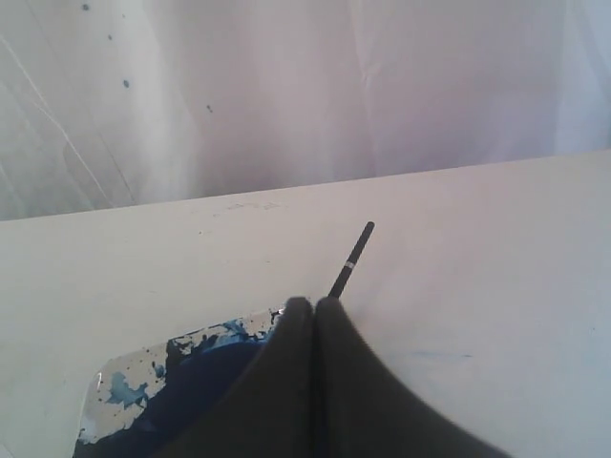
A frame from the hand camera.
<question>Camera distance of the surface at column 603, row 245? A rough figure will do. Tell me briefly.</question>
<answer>Maybe 47 centimeters.</answer>
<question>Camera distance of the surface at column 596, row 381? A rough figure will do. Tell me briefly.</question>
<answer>Maybe 38 centimeters.</answer>
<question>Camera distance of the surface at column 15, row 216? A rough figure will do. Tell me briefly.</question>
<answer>Maybe 86 centimeters.</answer>
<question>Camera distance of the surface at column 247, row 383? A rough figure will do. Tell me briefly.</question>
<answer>Maybe 8 centimeters.</answer>
